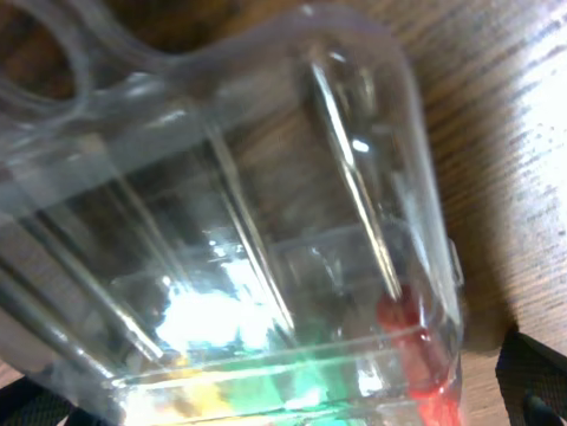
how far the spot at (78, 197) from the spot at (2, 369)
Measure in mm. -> About 75mm
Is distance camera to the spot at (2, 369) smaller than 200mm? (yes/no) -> Yes
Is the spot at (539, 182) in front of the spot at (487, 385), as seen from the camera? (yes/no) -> Yes
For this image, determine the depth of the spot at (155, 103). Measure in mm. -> About 62mm
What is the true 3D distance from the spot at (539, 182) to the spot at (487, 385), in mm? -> About 68mm
